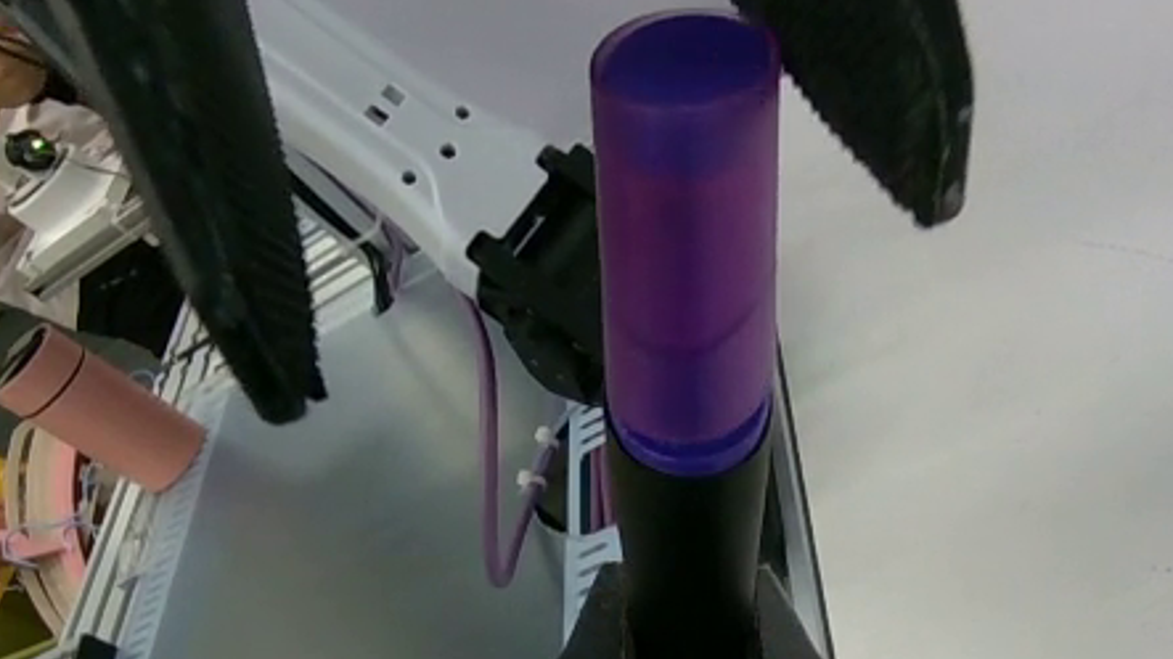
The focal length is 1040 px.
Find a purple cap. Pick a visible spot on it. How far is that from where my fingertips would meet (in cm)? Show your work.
Where the fingertips would meet: pixel (698, 597), depth ≈ 14.9 cm
Purple cap: pixel (684, 80), depth ≈ 7.4 cm
Ahead = object depth − fingertip depth = 7.4 − 14.9 = -7.5 cm
Right of the fingertips ≈ 0.0 cm
Down from the fingertips ≈ -4.7 cm
Straight-line distance = √(ahead² + right² + down²) = √((-7.5)² + 0.0² + (-4.7)²) = 8.9 cm
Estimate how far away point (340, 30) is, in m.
0.41
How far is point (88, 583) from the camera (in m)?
0.79
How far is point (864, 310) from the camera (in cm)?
51.0
